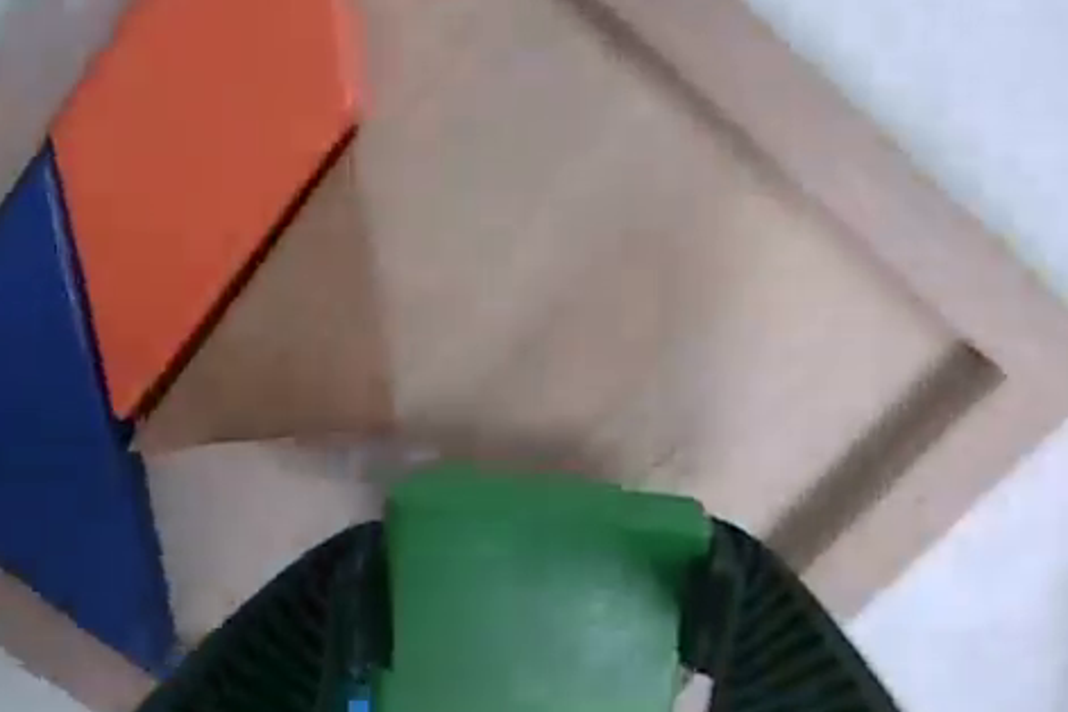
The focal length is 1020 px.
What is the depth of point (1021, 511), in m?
0.136
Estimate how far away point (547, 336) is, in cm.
12.7
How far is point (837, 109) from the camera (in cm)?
11.7
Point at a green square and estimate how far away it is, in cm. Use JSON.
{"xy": [536, 581], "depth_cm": 12.0}
